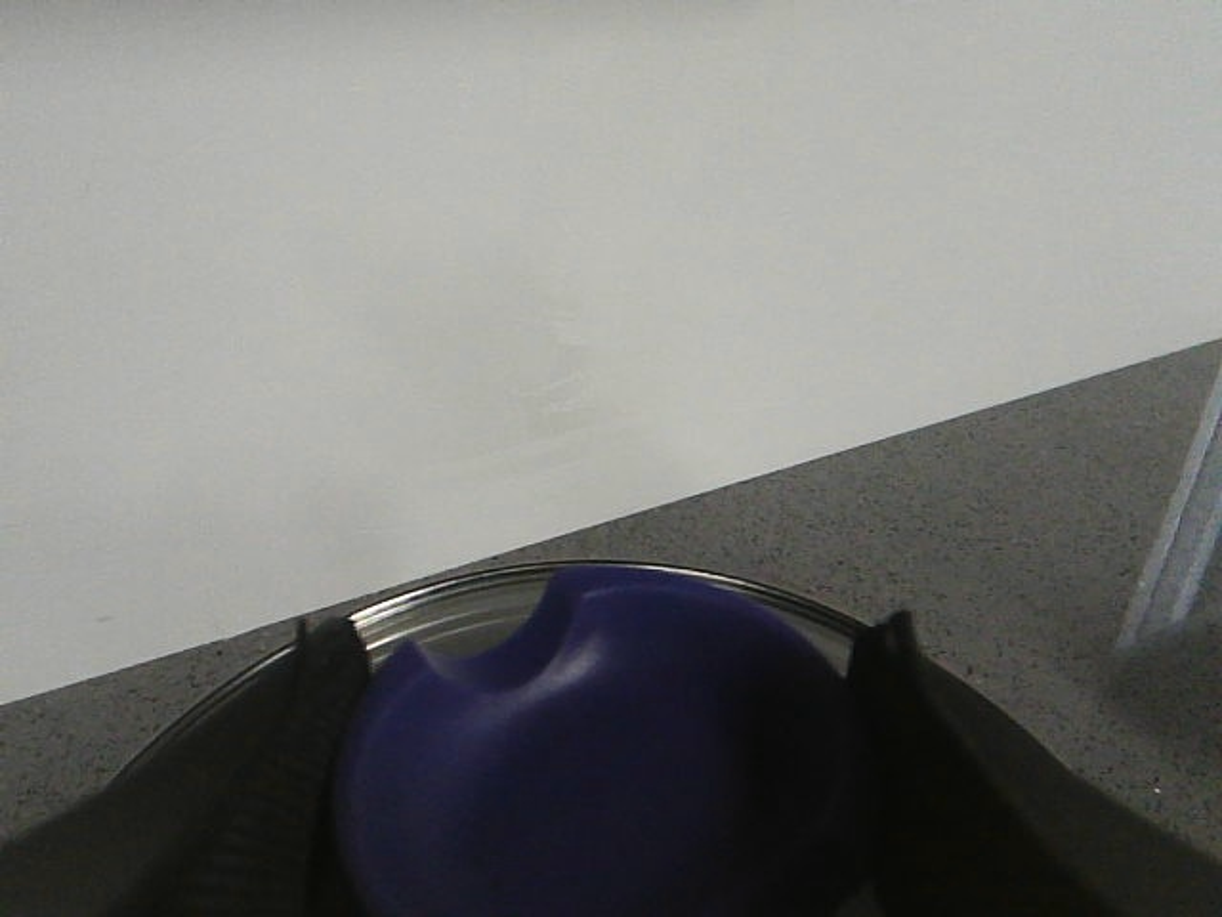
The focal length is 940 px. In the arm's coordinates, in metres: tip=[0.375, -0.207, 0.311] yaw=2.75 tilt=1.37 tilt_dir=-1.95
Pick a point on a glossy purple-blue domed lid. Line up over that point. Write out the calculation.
Glossy purple-blue domed lid: pixel (646, 755)
Where the gripper would land: (608, 709)
Gap right in the image ≈ 0.005 m
Gap up in the image ≈ -0.004 m
Image right, in the arm's axes = (cos(yaw), sin(yaw)) = (cos(2.75), sin(2.75)) = (-0.924, 0.382)
Image up, in the arm's axes = (-sin(yaw), cos(yaw)) = (-0.382, -0.924)
Move = gap right · image right + gap up · image up = 0.005 · (-0.924, 0.382) + (-0.004) · (-0.382, -0.924) = (-0.003, 0.006) m
Goal = tip + move = (0.375, -0.207) + (-0.003, 0.006) = (0.372, -0.201) m
Length of the move = √((-0.003)² + 0.006²) = 0.007 m
Lined up to begin with (within 0.02 m)? 0.007 < 0.02, so yes
